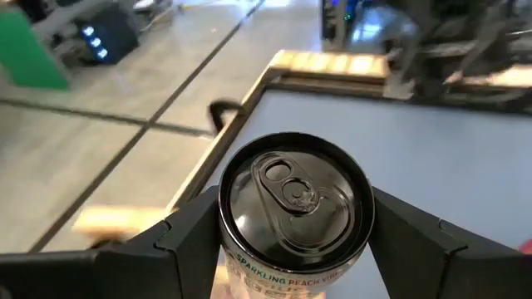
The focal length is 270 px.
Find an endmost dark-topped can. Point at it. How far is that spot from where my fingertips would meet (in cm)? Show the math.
Where the fingertips would meet: pixel (293, 199), depth ≈ 11.0 cm
Endmost dark-topped can: pixel (298, 203), depth ≈ 9.1 cm
Forward = object depth - fingertip depth = 9.1 - 11.0 = -1.9 cm
Right of the fingertips ≈ 0.0 cm
Down from the fingertips ≈ -0.2 cm
Distance = √(forward² + right² + down²) = √((-1.9)² + 0.0² + (-0.2)²) = 1.9 cm
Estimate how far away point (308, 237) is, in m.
0.086
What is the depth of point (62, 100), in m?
2.902
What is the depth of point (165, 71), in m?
3.008
